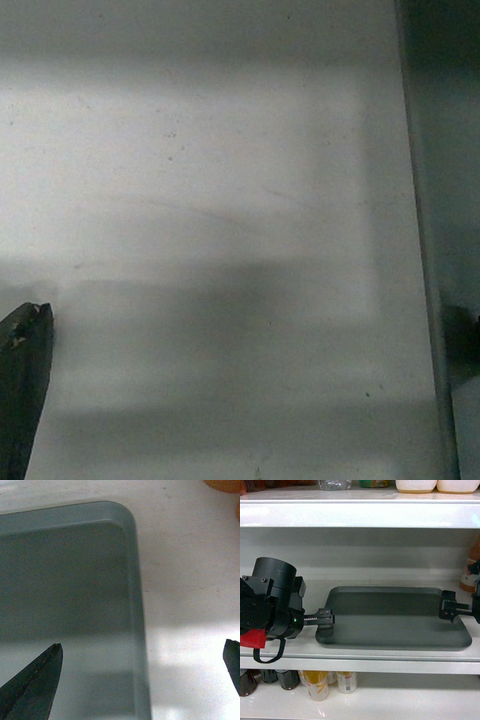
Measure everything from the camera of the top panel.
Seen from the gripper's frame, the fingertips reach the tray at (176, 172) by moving 1.6 cm to the left, 1.8 cm up and 2.4 cm forward.
